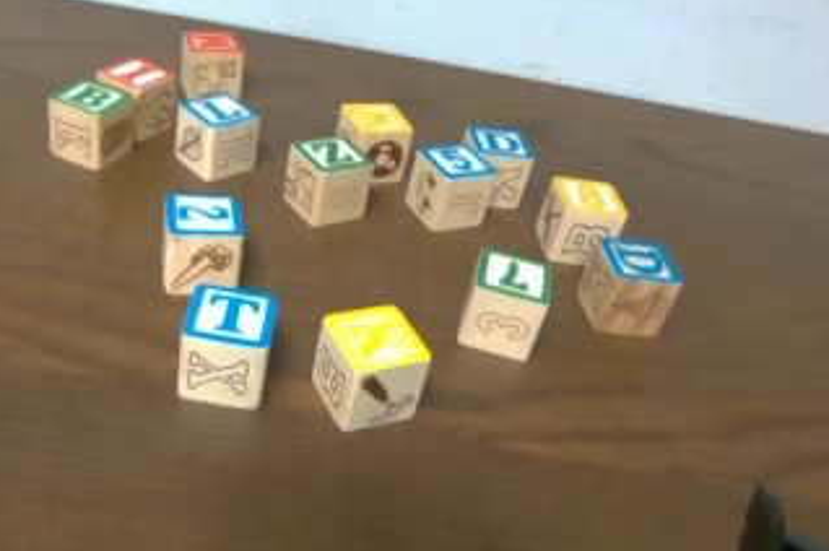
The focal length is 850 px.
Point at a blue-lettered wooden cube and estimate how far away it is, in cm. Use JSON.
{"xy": [204, 214], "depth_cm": 33.3}
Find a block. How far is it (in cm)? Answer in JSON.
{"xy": [372, 357], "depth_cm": 28.4}
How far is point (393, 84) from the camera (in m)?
0.532
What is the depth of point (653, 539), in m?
0.278
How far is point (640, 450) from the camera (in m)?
0.309
